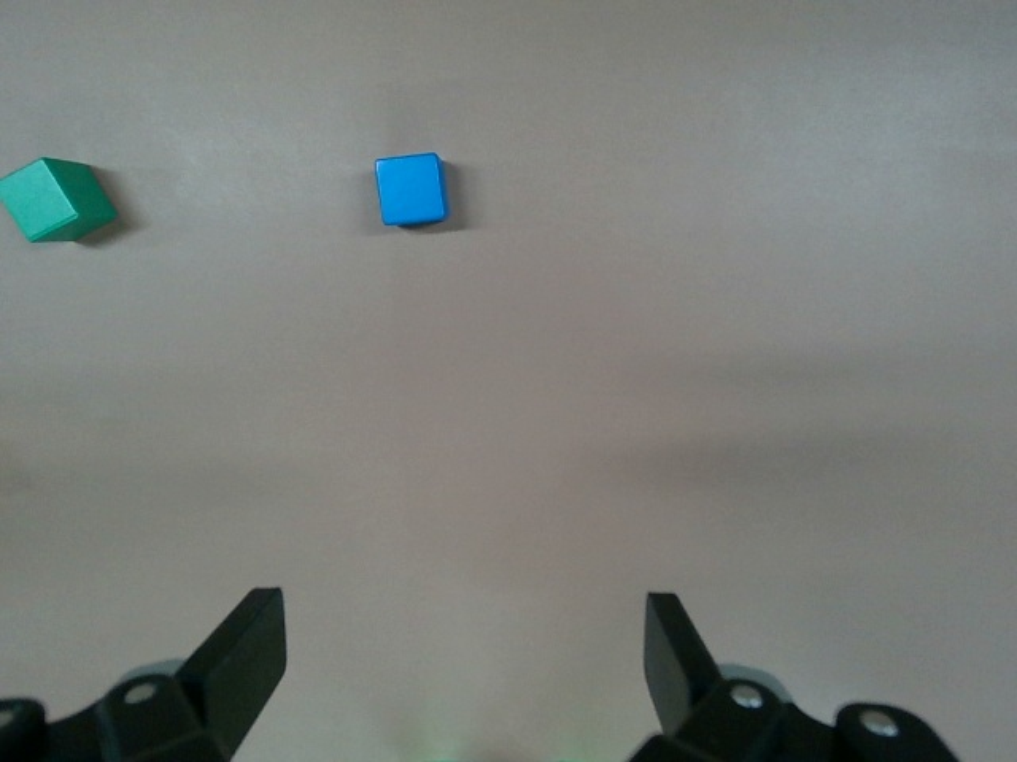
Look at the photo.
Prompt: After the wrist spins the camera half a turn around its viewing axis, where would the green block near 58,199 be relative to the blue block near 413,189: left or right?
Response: Right.

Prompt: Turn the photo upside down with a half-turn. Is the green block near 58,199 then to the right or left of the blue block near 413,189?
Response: Right.

